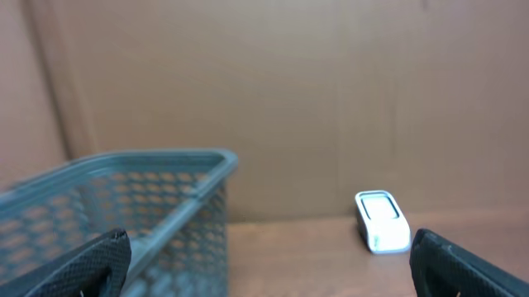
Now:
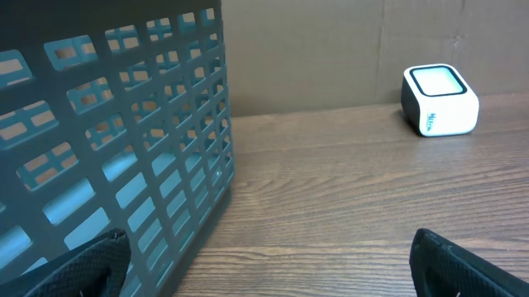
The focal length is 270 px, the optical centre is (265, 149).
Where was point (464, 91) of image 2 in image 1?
[398, 216]
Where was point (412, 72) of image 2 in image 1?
[361, 196]
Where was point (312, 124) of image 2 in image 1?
[287, 235]
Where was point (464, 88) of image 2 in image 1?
[397, 214]
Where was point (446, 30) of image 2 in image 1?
[384, 165]
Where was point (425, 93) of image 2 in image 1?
[370, 217]
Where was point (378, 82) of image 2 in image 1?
[338, 199]
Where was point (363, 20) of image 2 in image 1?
[324, 155]
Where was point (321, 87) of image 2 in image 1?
[294, 202]
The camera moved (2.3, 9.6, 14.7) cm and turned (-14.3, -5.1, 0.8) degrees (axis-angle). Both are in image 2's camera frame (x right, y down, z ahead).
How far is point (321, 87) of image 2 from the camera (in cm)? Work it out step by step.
In image 1: (294, 202)
Lens distortion: small
Without the rotation = (294, 202) rotated by (14.3, 5.1, -0.8) degrees = (318, 134)
Disparity in y = 134 - 87 = 47 px
Pixels from centre = 134 - 149 = -15 px
Depth = (focal length · move down - pixels from centre · move ahead) / disparity = (270 · 9.6 - (-15) · 14.7) / 47 = (2592 - (-220.5)) / 47 = 2812.5 / 47 = 59.8 cm
